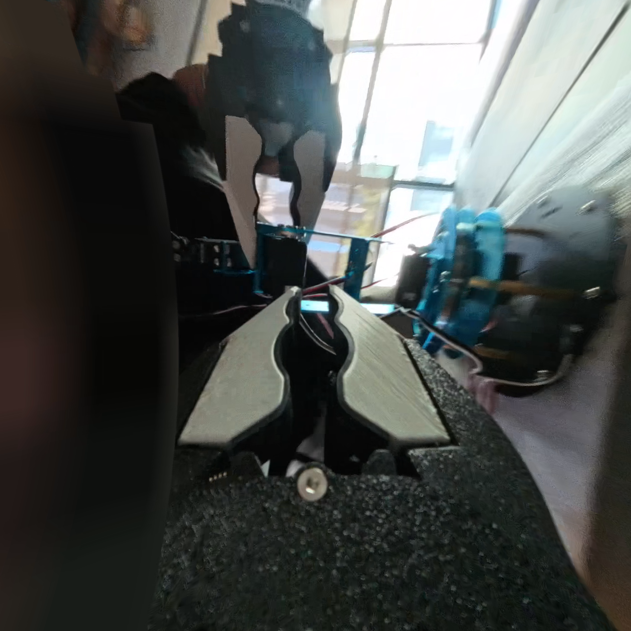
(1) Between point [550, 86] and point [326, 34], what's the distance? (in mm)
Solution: 2821 millimetres.
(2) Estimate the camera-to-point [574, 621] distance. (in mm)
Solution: 39 millimetres.
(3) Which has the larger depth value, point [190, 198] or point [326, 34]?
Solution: Point [326, 34].
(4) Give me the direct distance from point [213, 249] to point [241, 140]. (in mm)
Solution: 77 millimetres.
